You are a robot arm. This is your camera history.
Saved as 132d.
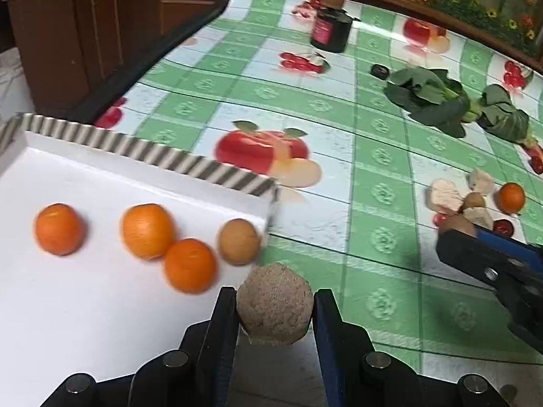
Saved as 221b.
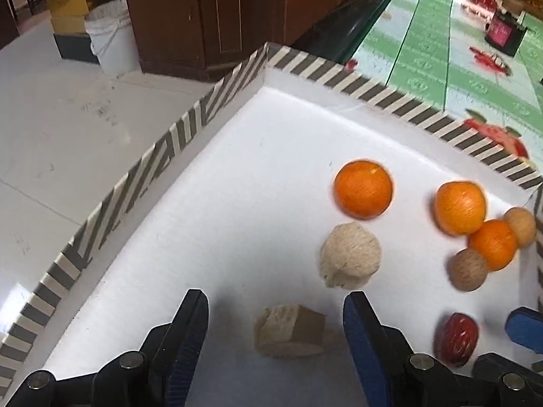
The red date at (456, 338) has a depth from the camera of 0.130 m.
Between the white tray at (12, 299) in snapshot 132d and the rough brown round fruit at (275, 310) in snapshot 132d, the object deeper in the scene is the white tray.
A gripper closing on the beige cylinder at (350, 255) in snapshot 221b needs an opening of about 0.027 m.
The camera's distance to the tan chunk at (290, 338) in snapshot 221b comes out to 0.115 m.
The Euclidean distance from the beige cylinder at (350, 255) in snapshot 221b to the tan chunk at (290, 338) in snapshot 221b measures 0.050 m.
